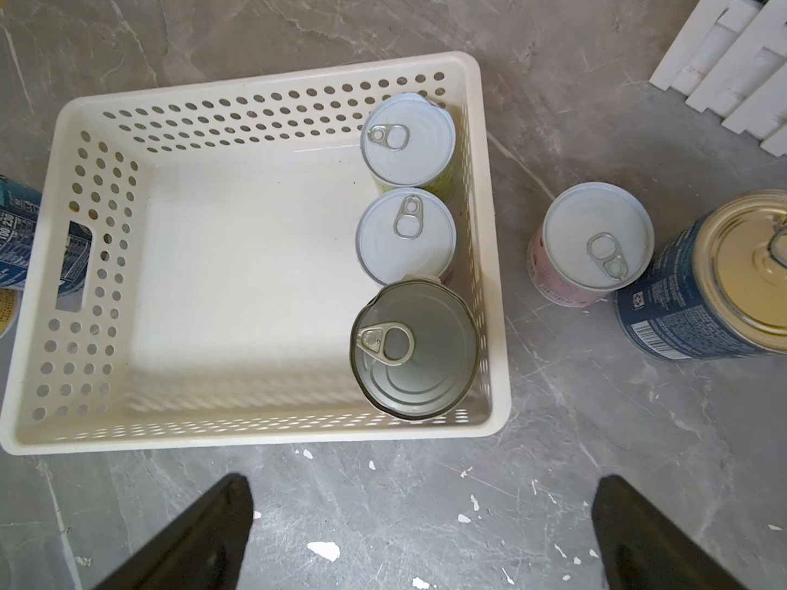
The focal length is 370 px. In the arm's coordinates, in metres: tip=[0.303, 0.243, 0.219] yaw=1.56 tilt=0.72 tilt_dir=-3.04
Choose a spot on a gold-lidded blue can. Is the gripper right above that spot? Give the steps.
Gold-lidded blue can: at (781, 272)
Spot straight below the gripper: (434, 432)
Offset right in the picture ≈ 0.188 m
Offset up in the picture ≈ 0.081 m
Picture right, in the arm's axes = (cos(yaw), sin(yaw)) = (cos(1.56), sin(1.56)) = (0.011, 1.000)
Picture up, in the arm's axes = (-sin(yaw), cos(yaw)) = (-1.000, 0.011)
Move = offset right × picture right + offset up × picture up = 0.188 × (0.011, 1.000) + 0.081 × (-1.000, 0.011) = (-0.079, 0.189) m
Target = tip + move = (0.303, 0.243) + (-0.079, 0.189) = (0.224, 0.432) m
Distance to move = √((-0.079)² + 0.189²) = 0.205 m
Lined up (within 0.02 m)? 0.205 ≥ 0.02, so no
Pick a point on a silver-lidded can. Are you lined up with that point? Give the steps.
Silver-lidded can: at (413, 346)
Spot straight below the gripper: (434, 432)
Offset right in the picture ≈ -0.009 m
Offset up in the picture ≈ 0.045 m
Picture right, in the arm's axes = (cos(yaw), sin(yaw)) = (cos(1.56), sin(1.56)) = (0.011, 1.000)
Picture up, in the arm's axes = (-sin(yaw), cos(yaw)) = (-1.000, 0.011)
Move = offset right × picture right + offset up × picture up = -0.009 × (0.011, 1.000) + 0.045 × (-1.000, 0.011) = (-0.045, -0.009) m
Target = tip + move = (0.303, 0.243) + (-0.045, -0.009) = (0.258, 0.234) m
Distance to move = √((-0.045)² + (-0.009)²) = 0.046 m
Lined up (within 0.02 m)? 0.046 ≥ 0.02, so no
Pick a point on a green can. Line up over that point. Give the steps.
Green can: at (407, 140)
Spot straight below the gripper: (434, 432)
Offset right in the picture ≈ -0.019 m
Offset up in the picture ≈ 0.199 m
Picture right, in the arm's axes = (cos(yaw), sin(yaw)) = (cos(1.56), sin(1.56)) = (0.011, 1.000)
Picture up, in the arm's axes = (-sin(yaw), cos(yaw)) = (-1.000, 0.011)
Move = offset right × picture right + offset up × picture up = -0.019 × (0.011, 1.000) + 0.199 × (-1.000, 0.011) = (-0.199, -0.017) m
Target = tip + move = (0.303, 0.243) + (-0.199, -0.017) = (0.104, 0.226) m
Distance to move = √((-0.199)² + (-0.017)²) = 0.200 m
Lined up before the move (within 0.02 m)? 0.200 ≥ 0.02, so no
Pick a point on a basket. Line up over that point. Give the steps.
Basket: at (244, 431)
Spot straight below the gripper: (434, 432)
Offset right in the picture ≈ -0.123 m
Offset up in the picture ≈ -0.002 m
Picture right, in the arm's axes = (cos(yaw), sin(yaw)) = (cos(1.56), sin(1.56)) = (0.011, 1.000)
Picture up, in the arm's axes = (-sin(yaw), cos(yaw)) = (-1.000, 0.011)
Move = offset right × picture right + offset up × picture up = -0.123 × (0.011, 1.000) + (-0.002) × (-1.000, 0.011) = (0.001, -0.123) m
Target = tip + move = (0.303, 0.243) + (0.001, -0.123) = (0.304, 0.120) m
Distance to move = √(0.001² + (-0.123)²) = 0.123 m
Lined up before the move (within 0.02 m)? 0.123 ≥ 0.02, so no
